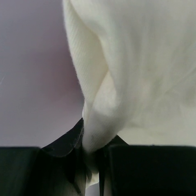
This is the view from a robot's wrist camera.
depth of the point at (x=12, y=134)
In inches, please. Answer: approximately 10.4 inches
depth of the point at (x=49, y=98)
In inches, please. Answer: approximately 12.8 inches
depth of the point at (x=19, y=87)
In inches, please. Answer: approximately 10.5 inches
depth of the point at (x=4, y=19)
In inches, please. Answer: approximately 9.3 inches
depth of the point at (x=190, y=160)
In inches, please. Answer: approximately 1.3 inches
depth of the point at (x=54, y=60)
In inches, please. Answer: approximately 12.8 inches
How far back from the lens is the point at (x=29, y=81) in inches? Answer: approximately 11.1 inches
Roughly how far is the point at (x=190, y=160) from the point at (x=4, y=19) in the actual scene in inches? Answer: approximately 11.3 inches
